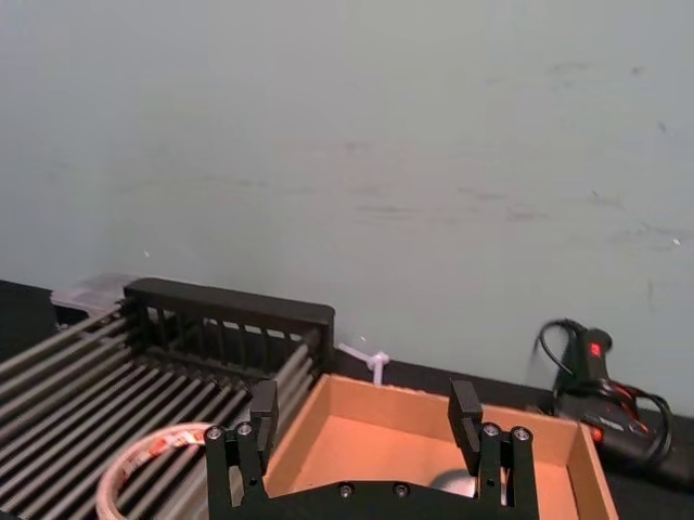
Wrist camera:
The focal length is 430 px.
As the crow flies, the surface at <355, 218> to the surface at <330, 62> is 5.8 inches.
In this photo, of the surface at <157, 67> and the surface at <590, 209>, the more distant one is the surface at <157, 67>.
Looking through the camera, the surface at <646, 503> is about 11.3 inches away.
